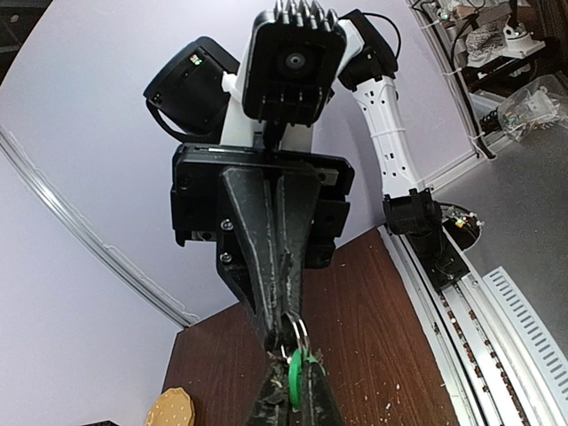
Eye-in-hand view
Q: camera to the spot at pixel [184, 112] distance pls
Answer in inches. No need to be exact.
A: 8 in, roughly.
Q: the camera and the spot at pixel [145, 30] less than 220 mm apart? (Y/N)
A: N
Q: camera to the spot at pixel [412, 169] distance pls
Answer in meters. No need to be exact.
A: It's 0.43 m away.
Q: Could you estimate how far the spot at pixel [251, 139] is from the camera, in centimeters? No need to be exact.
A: 16 cm.
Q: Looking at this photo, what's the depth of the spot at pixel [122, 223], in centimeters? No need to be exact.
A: 74 cm.
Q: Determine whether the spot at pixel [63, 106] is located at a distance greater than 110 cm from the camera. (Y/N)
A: N
